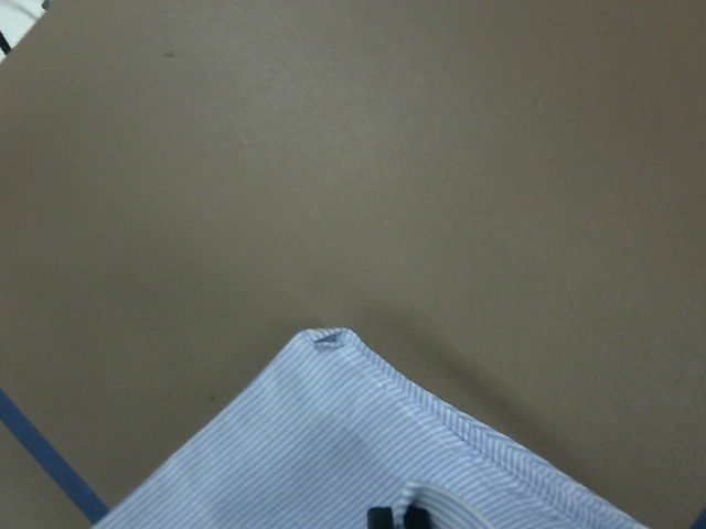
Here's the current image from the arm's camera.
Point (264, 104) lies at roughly 257 millimeters from the camera.
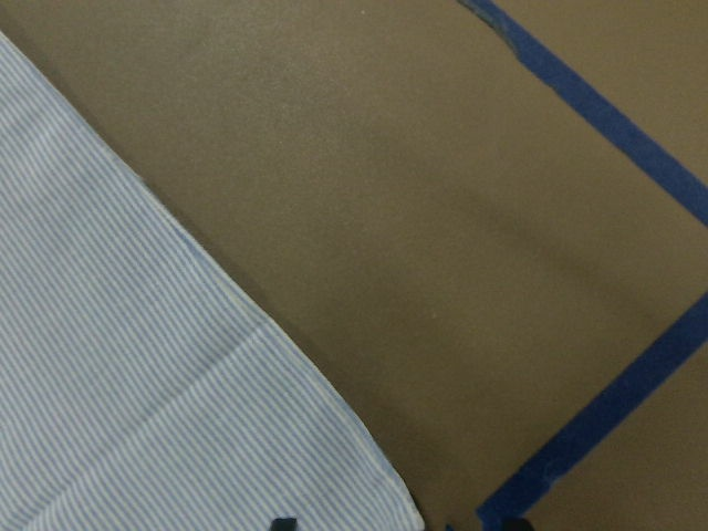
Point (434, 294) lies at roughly 169 millimeters from the camera.
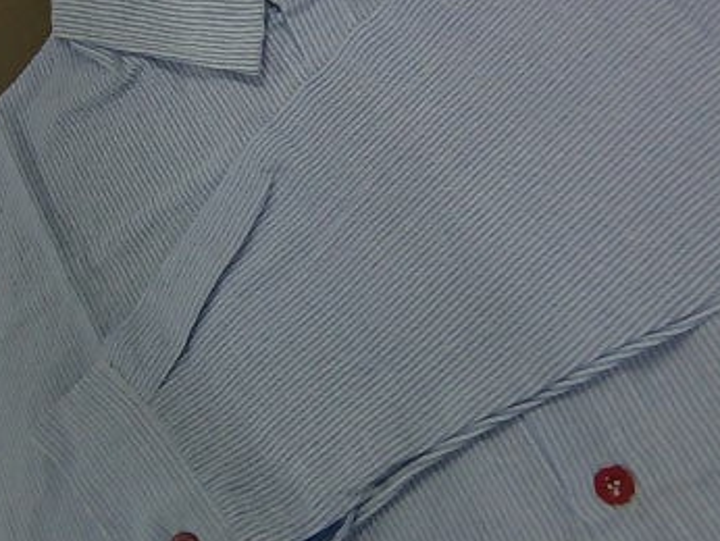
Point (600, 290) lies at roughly 339 millimeters from the camera.
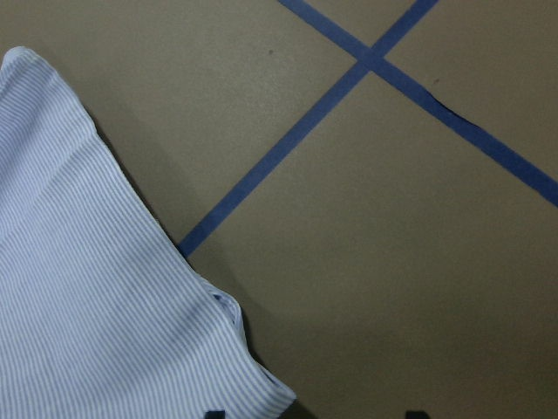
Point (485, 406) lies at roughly 179 millimeters from the camera.
